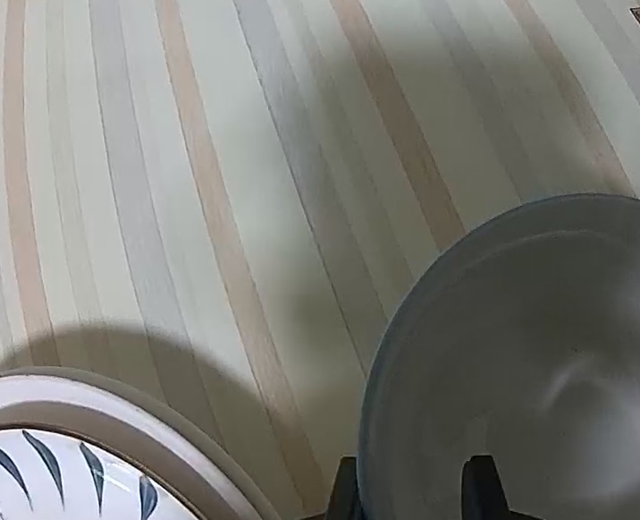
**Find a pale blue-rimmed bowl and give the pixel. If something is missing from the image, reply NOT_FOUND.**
(577,400)

